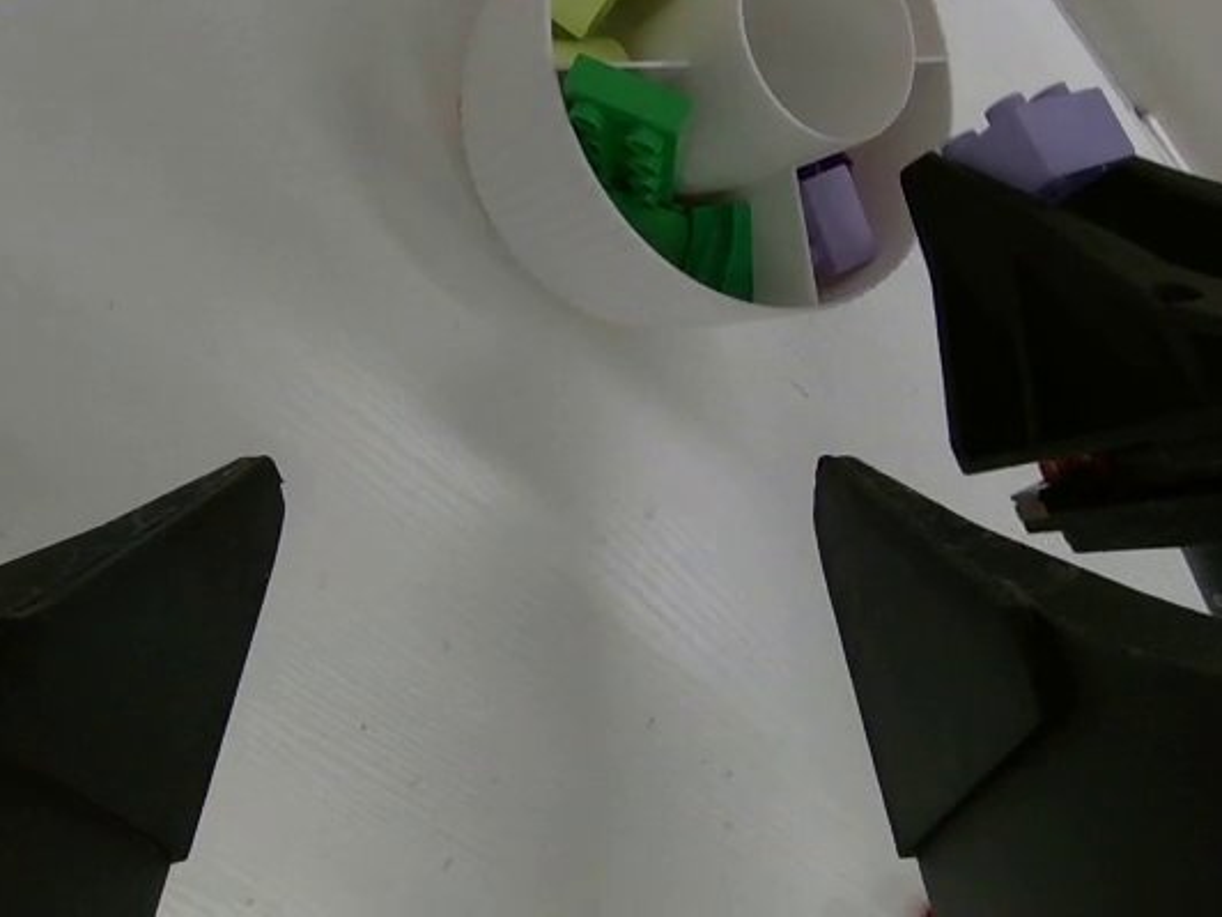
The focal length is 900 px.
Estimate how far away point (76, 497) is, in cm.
25.9
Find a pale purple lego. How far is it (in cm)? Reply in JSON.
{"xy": [1053, 136], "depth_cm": 21.2}
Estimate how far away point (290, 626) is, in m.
0.284
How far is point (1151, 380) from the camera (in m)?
0.180
